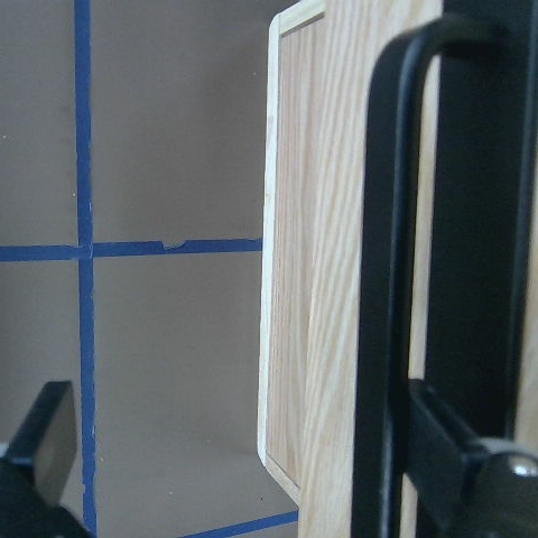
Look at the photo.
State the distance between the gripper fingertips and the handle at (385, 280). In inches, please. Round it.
~2 inches
